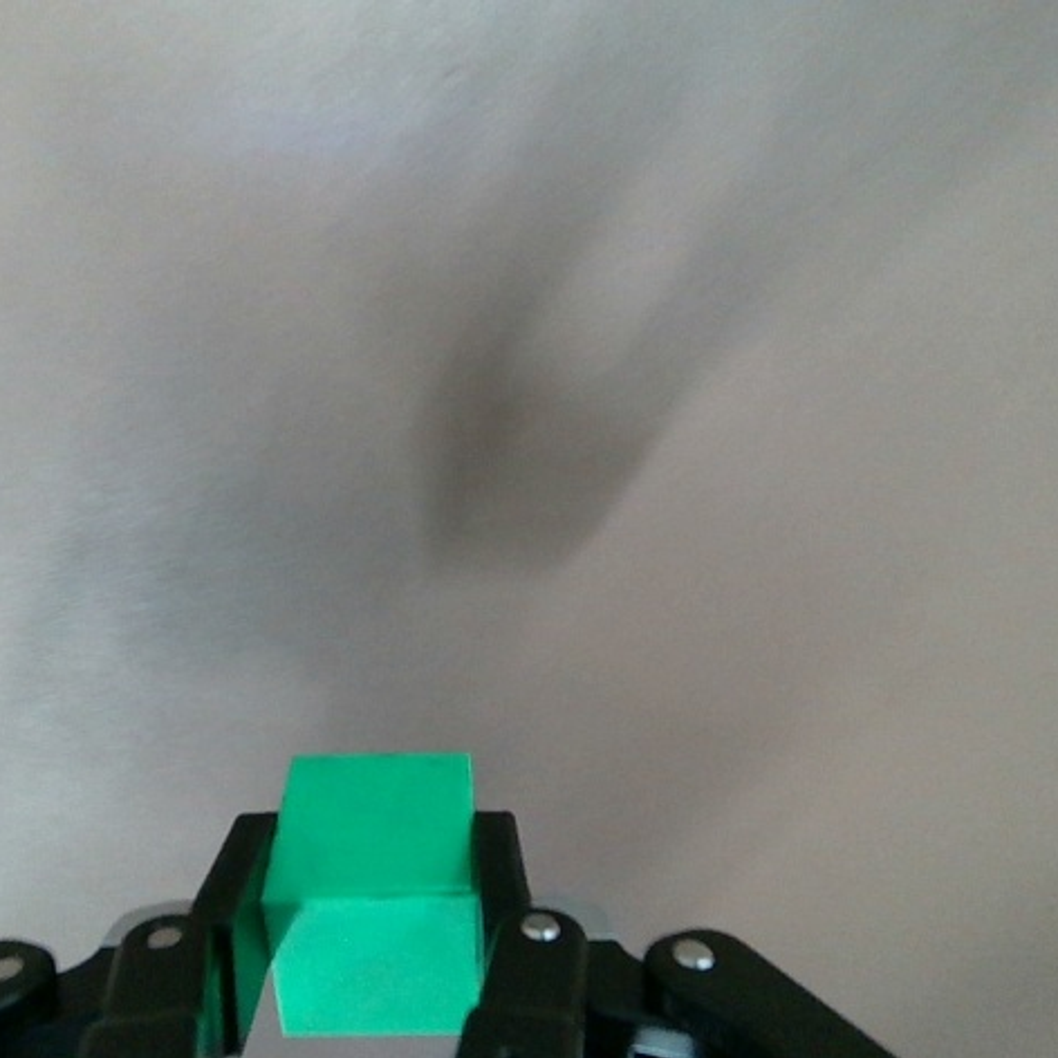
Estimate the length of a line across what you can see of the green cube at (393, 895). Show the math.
Actual span ≈ 3.4 cm
Endpoints: (261, 895), (478, 895)
Span in the image = 478 - 261 = 217 px
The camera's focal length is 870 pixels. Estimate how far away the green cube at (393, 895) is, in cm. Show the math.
Distance = focal length × actual span / span in the image = 870 × 3.4 / 217 = 13.6 cm
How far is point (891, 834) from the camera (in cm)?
28.5
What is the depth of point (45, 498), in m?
0.218
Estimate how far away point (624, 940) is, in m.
0.303
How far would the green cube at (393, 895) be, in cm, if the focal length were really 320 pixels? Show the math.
Distance = focal length × actual span / span in the image = 320 × 3.4 / 217 = 5.0 cm
